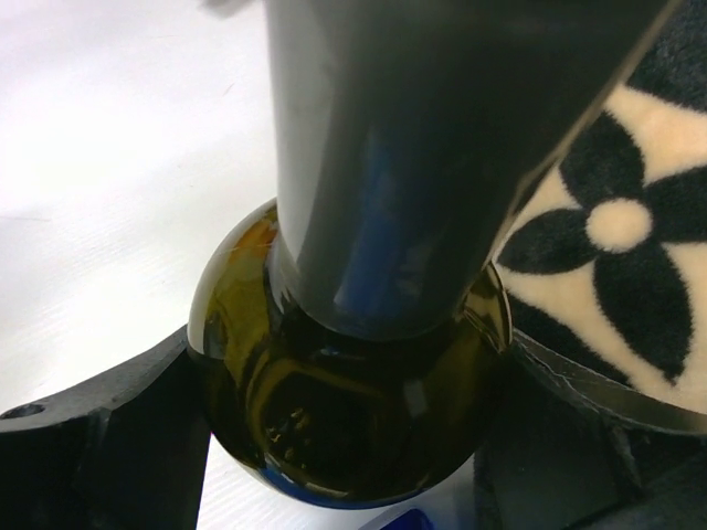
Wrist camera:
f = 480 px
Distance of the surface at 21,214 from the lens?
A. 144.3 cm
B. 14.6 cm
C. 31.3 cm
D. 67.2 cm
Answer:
C
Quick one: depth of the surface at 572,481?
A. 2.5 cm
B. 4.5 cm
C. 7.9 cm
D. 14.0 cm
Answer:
C
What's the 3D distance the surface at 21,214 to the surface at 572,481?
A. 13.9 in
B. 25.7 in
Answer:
A
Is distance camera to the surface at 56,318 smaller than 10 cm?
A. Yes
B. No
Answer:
B
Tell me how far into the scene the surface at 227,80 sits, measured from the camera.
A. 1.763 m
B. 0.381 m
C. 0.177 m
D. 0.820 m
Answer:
B
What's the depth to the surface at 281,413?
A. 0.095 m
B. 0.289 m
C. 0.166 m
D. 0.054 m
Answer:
A
